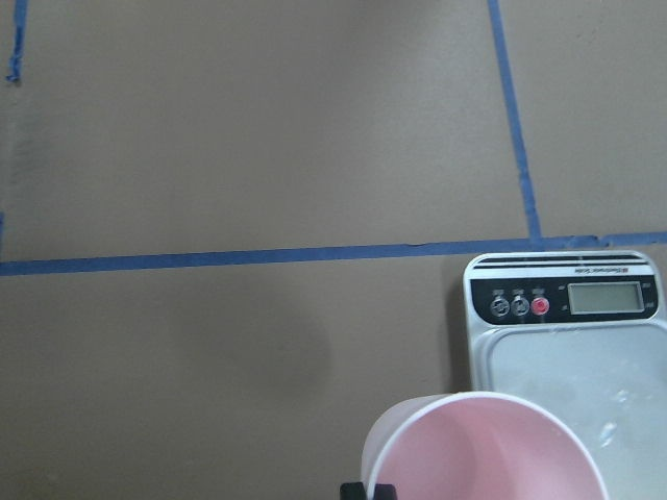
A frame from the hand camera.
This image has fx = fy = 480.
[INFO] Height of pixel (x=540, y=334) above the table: 35 millimeters
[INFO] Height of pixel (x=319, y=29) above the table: 0 millimeters
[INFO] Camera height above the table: 351 millimeters
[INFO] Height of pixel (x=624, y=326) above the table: 35 millimeters
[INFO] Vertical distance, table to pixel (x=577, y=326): 35 millimeters
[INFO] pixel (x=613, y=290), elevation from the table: 21 millimeters
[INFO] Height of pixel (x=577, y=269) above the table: 21 millimeters
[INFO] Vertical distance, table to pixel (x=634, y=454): 35 millimeters
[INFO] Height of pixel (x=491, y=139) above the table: 0 millimeters
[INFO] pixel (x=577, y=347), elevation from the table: 35 millimeters
